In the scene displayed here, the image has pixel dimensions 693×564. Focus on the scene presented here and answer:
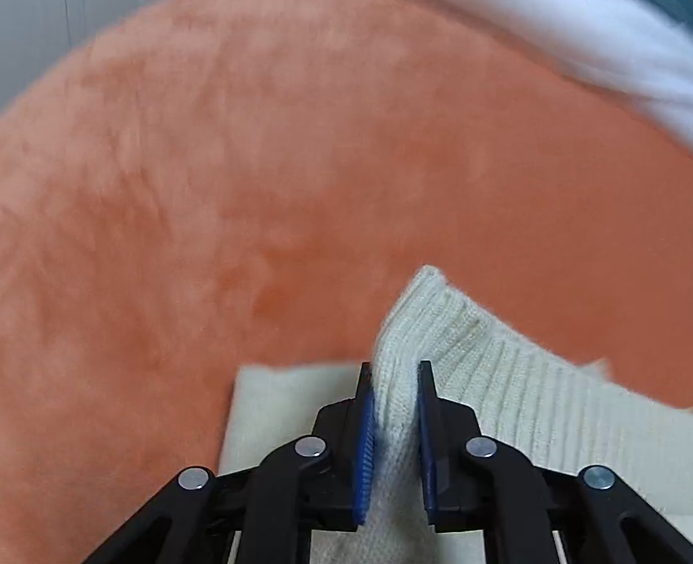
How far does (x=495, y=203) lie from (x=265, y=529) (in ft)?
0.96

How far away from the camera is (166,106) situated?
25.8 centimetres

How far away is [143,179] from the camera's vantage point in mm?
220

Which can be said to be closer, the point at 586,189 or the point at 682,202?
the point at 586,189

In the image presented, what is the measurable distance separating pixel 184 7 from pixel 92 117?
234 mm

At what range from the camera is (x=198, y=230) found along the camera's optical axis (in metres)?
0.21

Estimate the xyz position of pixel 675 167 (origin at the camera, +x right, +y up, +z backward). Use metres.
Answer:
(0.633, 0.225, -0.526)

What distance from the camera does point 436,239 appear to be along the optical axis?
0.836 feet

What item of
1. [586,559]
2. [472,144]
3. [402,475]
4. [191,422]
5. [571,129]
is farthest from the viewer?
[571,129]

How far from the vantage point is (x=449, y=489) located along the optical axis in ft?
0.23

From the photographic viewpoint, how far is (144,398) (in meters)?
0.16

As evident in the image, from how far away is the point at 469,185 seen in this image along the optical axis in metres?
0.29

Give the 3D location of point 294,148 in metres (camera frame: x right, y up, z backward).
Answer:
(-0.039, 0.095, -0.266)

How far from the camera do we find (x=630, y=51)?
0.53 meters

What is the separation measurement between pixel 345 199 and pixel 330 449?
19.5 cm

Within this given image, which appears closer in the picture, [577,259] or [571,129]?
[577,259]

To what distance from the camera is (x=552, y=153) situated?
1.210 feet

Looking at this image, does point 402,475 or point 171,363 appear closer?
point 402,475

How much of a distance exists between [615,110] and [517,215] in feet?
1.74

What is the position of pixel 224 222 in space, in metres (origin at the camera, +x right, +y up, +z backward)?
(-0.073, 0.035, -0.220)

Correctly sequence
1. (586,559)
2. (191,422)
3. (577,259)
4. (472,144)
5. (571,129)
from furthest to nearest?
(571,129)
(472,144)
(577,259)
(191,422)
(586,559)

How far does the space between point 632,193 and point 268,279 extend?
17.95 inches

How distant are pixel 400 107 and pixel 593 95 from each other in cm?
50.3
